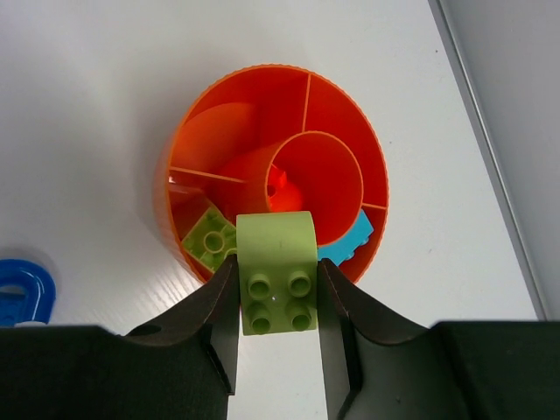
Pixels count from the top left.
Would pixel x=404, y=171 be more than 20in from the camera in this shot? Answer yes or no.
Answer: No.
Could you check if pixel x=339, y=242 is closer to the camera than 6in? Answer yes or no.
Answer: No.
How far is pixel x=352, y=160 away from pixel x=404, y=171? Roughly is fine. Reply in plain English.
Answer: I'd say 8in.
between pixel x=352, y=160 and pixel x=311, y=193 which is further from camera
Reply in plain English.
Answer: Pixel x=311, y=193, by depth.
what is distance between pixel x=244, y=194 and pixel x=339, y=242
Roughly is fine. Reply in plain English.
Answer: Around 3in, point to point.
